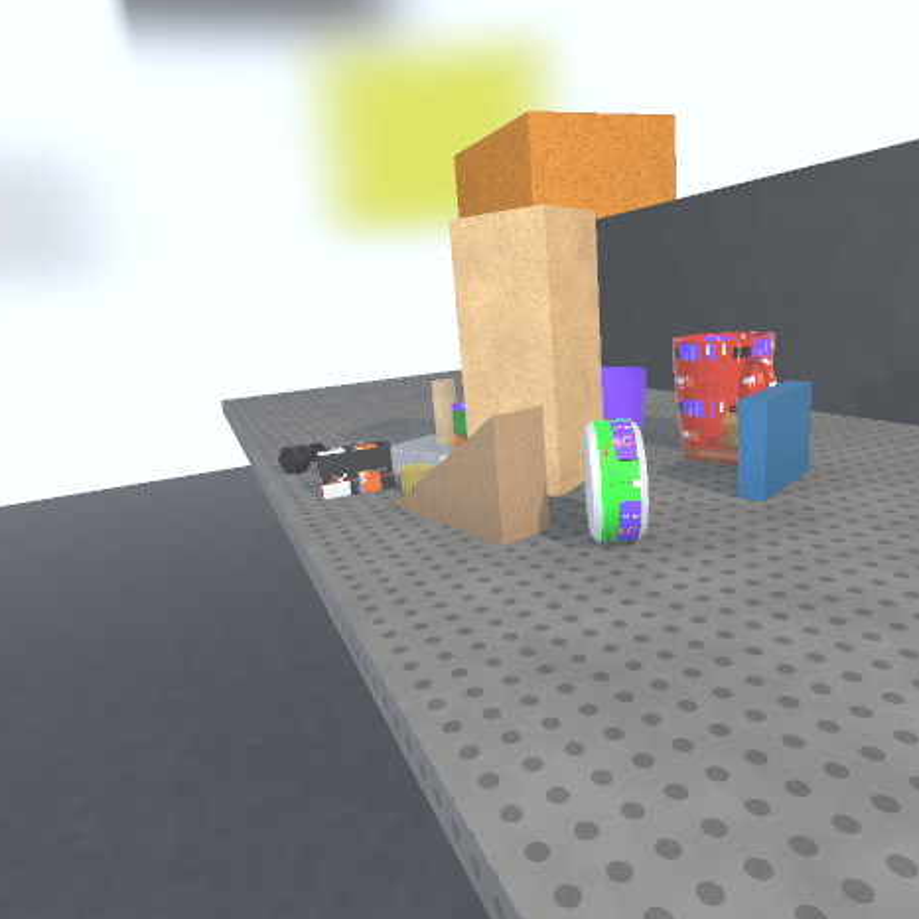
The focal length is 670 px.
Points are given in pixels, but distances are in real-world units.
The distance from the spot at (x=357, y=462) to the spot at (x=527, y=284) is 23 centimeters.
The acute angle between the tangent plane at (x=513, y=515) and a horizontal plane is 90 deg.
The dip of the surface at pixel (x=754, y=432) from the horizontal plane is 90 deg.
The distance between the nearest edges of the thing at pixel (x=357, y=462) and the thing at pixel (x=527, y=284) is 8 centimeters.
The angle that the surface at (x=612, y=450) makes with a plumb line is 44 deg.
